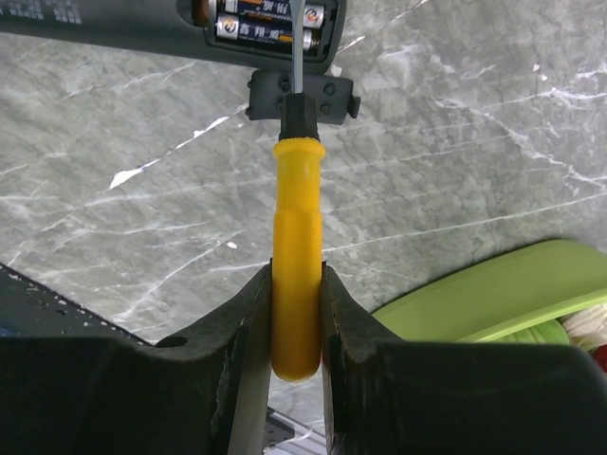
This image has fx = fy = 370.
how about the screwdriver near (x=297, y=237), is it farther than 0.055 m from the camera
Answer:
yes
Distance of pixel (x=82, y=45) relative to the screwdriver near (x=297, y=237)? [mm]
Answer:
About 145 mm.
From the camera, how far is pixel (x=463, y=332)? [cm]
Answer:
The depth is 28.3 cm.
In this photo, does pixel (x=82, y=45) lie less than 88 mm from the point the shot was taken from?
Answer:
no
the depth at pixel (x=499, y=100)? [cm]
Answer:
It's 23.1 cm away.
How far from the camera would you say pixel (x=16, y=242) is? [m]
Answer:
Maybe 0.243 m.
